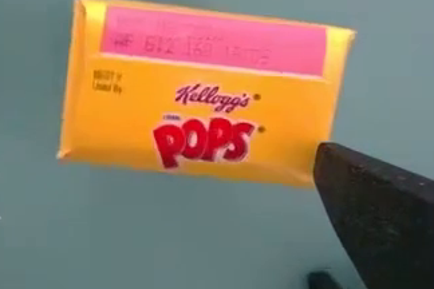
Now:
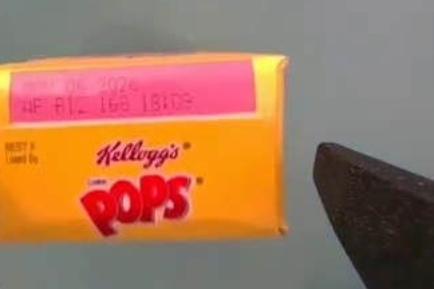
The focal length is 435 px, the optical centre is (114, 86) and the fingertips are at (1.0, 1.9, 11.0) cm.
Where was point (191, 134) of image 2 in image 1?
[262, 87]
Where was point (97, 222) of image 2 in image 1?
[163, 153]
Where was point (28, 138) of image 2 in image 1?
[116, 69]
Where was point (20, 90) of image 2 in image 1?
[115, 23]
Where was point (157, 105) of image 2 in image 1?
[237, 56]
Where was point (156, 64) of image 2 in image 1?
[241, 20]
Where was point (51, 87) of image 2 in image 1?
[144, 25]
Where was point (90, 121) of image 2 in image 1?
[175, 61]
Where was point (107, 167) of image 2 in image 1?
[183, 106]
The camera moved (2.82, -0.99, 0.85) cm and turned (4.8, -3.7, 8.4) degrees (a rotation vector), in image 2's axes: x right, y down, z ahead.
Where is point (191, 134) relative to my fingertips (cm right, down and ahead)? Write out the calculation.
Same point in image 1: (262, 87)
Lens distortion: small
Corrected for the turn = (262, 87) rotated by (-4.8, 3.7, -8.4) degrees = (295, 100)
Parallax in x = 295 - 191 = 104 px
Pixels from centre = 295 - 114 = 181 px
Depth = (focal length × move right - pixels from centre × move ahead) / parallax = (435 × 2.82 - 181 × 0.85) / 104 = (1226.7 - 153.85) / 104 = 1072.85 / 104 = 10.3 cm
Right of the camera = (x - centre x) × depth / focal length = (191 - 114) × 10.3 / 435 = 1.8 cm
Down from the camera = (y - centre y) × depth / focal length = (134 - 86) × 10.3 / 435 = 1.1 cm
Offset = (right, down, depth) - fingertips = (1.8, 1.1, 10.3) - (1.0, 1.9, 11.0) = (0.8, -0.8, -0.7) cm
If I closed now, would that point be between the fingertips? yes
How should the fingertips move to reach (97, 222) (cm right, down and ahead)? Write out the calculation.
Same point in image 1: (163, 153)
Lens distortion: small
Corrected for the turn = (163, 153) rotated by (-4.8, 3.7, -8.4) degrees = (205, 181)
Parallax in x = 205 - 97 = 108 px
Pixels from centre = 205 - 114 = 91 px
Depth = (focal length × move right - pixels from centre × move ahead) / parallax = (435 × 2.82 - 91 × 0.85) / 108 = (1226.7 - 77.35) / 108 = 1149.35 / 108 = 10.6 cm
Right of the camera = (x - centre x) × depth / focal length = (97 - 114) × 10.6 / 435 = -0.4 cm
Down from the camera = (y - centre y) × depth / focal length = (222 - 86) × 10.6 / 435 = 3.3 cm
Offset = (right, down, depth) - fingertips = (-0.4, 3.3, 10.6) - (1.0, 1.9, 11.0) = (-1.4, 1.4, -0.4) cm
If I closed now, would that point be between the fingertips? maybe
